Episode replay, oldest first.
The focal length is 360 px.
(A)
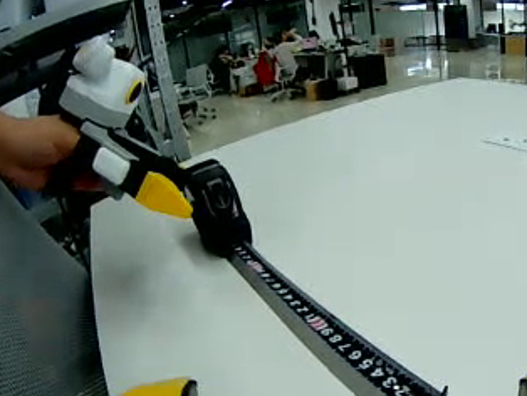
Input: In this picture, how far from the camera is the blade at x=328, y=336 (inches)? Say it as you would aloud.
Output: Eight inches.
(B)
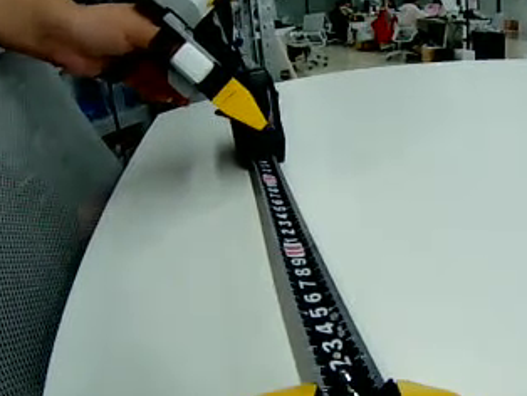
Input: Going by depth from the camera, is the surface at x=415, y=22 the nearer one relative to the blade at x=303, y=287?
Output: No.
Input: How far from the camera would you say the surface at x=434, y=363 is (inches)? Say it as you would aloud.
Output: Five inches.
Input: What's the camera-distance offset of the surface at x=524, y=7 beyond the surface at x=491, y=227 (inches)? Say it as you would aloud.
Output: One hundred fifty-six inches.
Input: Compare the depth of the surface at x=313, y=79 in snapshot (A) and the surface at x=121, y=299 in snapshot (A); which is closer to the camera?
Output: The surface at x=121, y=299 in snapshot (A).
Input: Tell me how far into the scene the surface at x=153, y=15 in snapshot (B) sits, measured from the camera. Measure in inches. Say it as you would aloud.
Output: Ten inches.
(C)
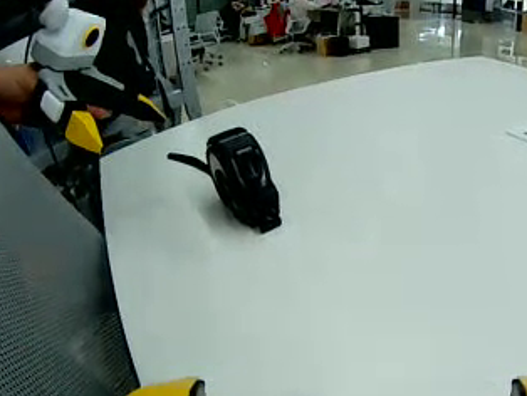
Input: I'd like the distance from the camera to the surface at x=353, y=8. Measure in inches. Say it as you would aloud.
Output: One hundred sixty-five inches.
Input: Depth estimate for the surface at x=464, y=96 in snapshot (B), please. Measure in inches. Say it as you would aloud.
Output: Seventeen inches.
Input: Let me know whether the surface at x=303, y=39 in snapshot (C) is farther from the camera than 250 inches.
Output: No.
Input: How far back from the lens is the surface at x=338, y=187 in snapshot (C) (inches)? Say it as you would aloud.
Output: Fifteen inches.
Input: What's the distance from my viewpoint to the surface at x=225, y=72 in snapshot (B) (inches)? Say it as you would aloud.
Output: Eleven inches.
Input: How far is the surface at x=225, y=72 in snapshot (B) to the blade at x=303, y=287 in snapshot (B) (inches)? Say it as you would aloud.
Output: Eight inches.
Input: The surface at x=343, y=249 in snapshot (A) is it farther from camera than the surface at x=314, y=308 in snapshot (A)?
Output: Yes.
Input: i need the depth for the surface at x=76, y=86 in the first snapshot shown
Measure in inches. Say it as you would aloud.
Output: Eleven inches.
